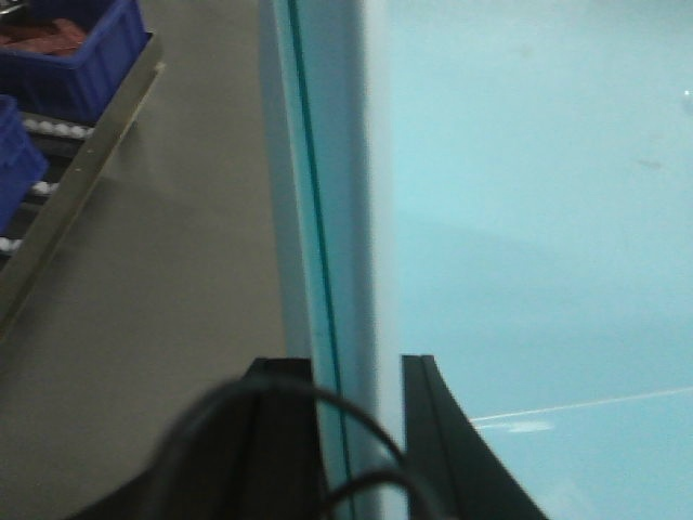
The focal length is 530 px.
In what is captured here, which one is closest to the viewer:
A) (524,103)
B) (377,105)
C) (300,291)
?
(377,105)

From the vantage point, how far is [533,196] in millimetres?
203

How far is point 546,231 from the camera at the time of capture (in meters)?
0.205

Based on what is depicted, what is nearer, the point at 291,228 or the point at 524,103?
the point at 291,228

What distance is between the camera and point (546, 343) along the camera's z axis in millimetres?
212

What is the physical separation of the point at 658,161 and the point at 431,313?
0.110 m

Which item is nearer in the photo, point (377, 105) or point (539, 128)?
point (377, 105)

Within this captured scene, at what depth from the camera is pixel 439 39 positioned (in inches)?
7.29

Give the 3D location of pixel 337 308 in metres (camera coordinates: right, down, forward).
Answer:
(0.001, 0.012, 0.085)

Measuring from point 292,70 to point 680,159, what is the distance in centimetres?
19.2

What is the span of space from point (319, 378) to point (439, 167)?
5.22 inches

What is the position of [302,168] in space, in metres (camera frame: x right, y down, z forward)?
(-0.005, -0.012, 0.091)

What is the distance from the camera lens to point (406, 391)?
9.2 cm

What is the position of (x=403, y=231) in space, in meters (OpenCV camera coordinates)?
(0.028, -0.002, 0.212)

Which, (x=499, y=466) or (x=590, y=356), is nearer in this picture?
(x=499, y=466)

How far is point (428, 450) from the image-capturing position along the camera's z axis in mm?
78

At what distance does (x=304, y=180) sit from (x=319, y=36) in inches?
0.91

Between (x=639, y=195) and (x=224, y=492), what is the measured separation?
205 mm

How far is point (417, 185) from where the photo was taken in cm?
20.5

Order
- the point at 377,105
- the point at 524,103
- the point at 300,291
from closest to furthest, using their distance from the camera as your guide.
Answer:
the point at 377,105, the point at 300,291, the point at 524,103

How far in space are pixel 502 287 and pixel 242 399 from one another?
0.142 m

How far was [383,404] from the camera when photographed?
77 millimetres

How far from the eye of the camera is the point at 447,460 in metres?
0.076
